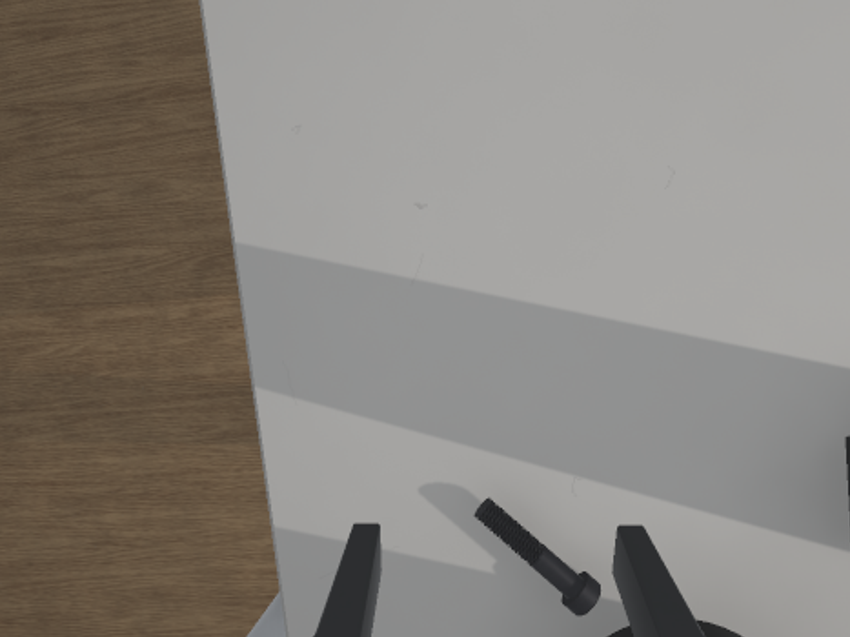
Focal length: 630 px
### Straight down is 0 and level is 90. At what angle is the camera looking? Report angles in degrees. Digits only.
11

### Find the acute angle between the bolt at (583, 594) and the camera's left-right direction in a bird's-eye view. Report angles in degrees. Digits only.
40

